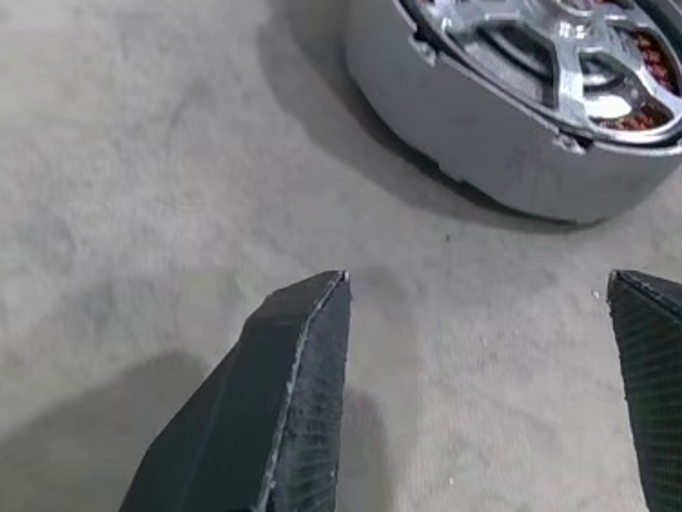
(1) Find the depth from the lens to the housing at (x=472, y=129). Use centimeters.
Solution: The camera is 14.9 cm from the housing at (x=472, y=129).
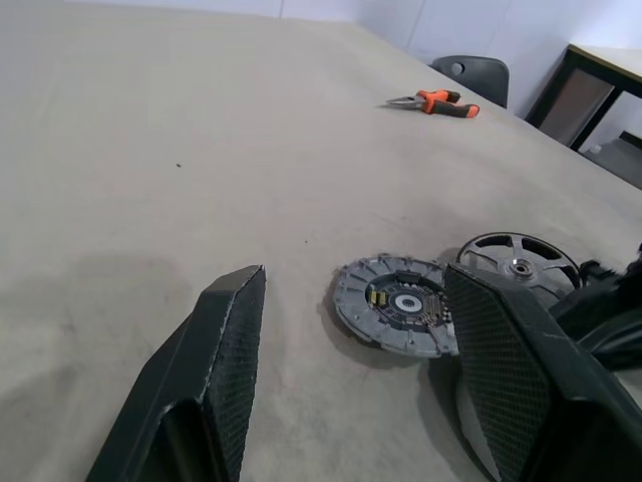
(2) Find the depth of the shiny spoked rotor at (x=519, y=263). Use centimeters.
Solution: The camera is 25.0 cm from the shiny spoked rotor at (x=519, y=263).
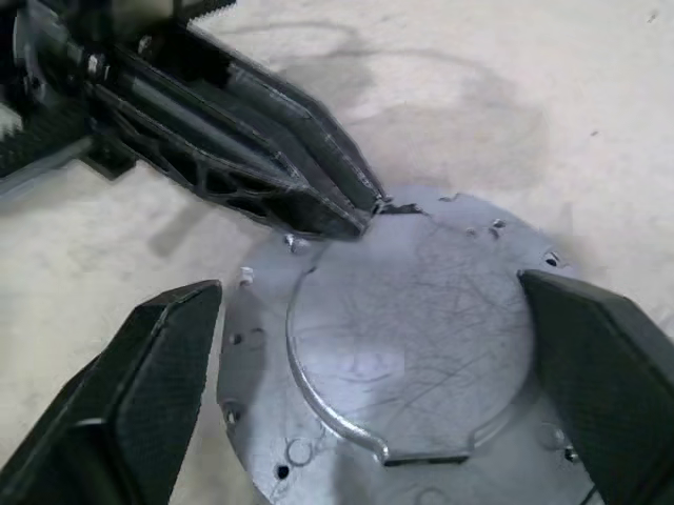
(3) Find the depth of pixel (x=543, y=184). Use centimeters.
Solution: The camera is 15.6 cm from pixel (x=543, y=184).
